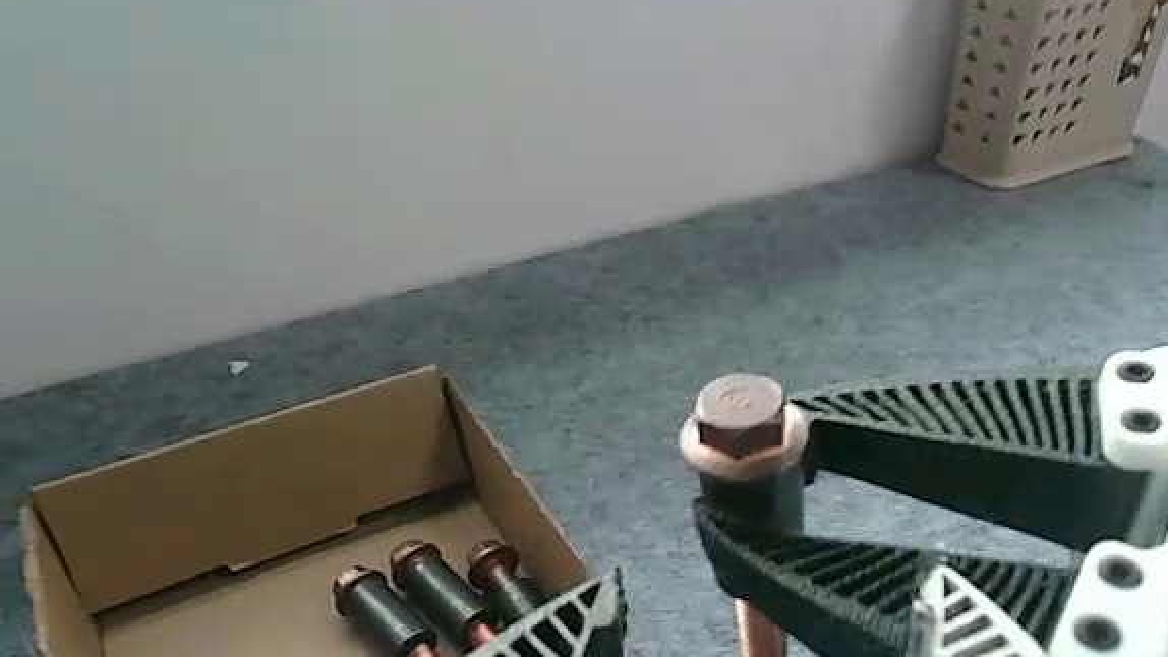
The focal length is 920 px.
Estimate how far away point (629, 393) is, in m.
0.45
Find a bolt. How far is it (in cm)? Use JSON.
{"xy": [739, 405], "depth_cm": 14.7}
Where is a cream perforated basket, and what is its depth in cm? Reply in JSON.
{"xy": [1055, 49], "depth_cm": 57.8}
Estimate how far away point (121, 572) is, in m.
0.33
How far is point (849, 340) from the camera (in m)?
0.49
